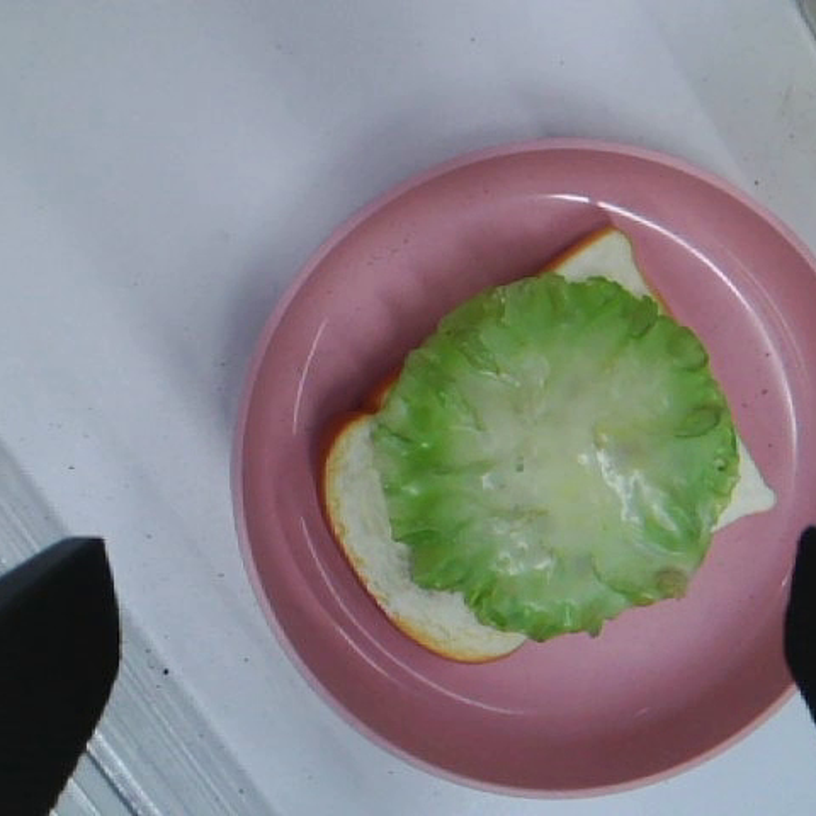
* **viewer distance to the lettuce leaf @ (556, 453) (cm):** 26.6
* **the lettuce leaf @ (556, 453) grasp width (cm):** 11.4
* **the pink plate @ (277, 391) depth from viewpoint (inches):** 10.7
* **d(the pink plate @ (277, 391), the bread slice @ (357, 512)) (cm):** 4.7
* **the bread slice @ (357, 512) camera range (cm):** 26.4
